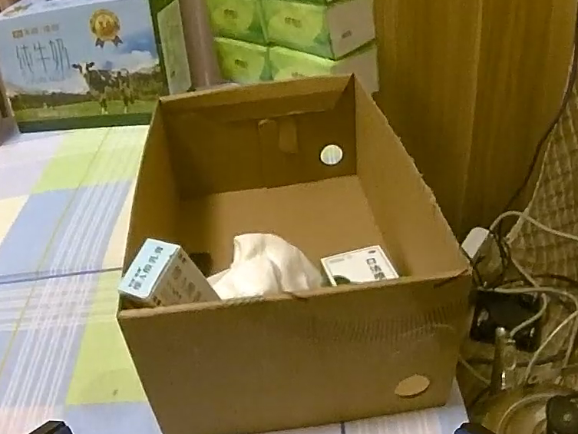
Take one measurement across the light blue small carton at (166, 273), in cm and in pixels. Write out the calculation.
Physical size ≈ 3.9 cm
Endpoints: (163, 241), (169, 305)
Size in the image = √((169 − 163)² + (305 − 241)²) = 64 px
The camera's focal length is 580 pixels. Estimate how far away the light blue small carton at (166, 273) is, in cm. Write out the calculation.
Depth = focal length × physical size ÷ size in the image = 580 × 3.9 ÷ 64 = 35.3 cm
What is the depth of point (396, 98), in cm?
94.3
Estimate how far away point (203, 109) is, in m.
0.590
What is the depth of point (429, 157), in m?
1.026
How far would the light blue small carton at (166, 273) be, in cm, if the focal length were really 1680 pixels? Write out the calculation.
Depth = focal length × physical size ÷ size in the image = 1680 × 3.9 ÷ 64 = 102.4 cm
